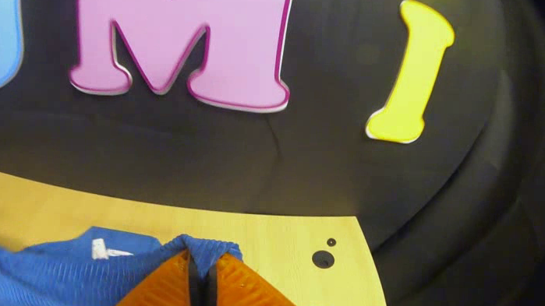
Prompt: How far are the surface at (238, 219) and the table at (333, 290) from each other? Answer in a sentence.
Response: A string stretched from the surface at (238, 219) to the table at (333, 290) would measure 29.7 cm.

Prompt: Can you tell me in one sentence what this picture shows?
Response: Orange gripper fingers are over a blue piece of fabric with a white tag on a light wooden table, next to a black surface with large colourful letters on it.

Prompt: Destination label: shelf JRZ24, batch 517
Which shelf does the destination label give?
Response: Shelf JRZ24

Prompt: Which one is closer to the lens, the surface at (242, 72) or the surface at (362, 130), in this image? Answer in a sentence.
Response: Depth-wise, of the surface at (242, 72) and the surface at (362, 130), the nearer is the surface at (242, 72).

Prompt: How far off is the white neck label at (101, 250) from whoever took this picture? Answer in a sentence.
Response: From the viewpoint of this photo, the white neck label at (101, 250) is 36.2 cm away.

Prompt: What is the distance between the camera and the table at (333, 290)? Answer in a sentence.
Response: The distance between the lens and the table at (333, 290) is 44.8 cm.

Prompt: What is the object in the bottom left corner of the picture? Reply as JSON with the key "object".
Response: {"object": "blue cloth"}

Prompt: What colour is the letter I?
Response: Yellow

